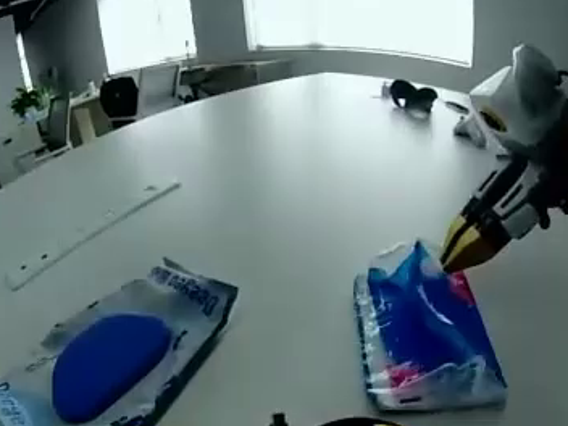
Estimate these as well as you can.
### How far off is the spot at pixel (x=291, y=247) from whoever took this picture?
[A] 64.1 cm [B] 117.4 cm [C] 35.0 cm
[C] 35.0 cm

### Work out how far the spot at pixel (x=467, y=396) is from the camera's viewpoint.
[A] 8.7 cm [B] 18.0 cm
[B] 18.0 cm

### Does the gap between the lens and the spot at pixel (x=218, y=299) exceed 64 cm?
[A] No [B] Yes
[A] No

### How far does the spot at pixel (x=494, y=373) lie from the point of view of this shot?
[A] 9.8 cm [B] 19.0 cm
[B] 19.0 cm

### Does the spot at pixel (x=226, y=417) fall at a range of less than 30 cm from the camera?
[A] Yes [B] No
[A] Yes

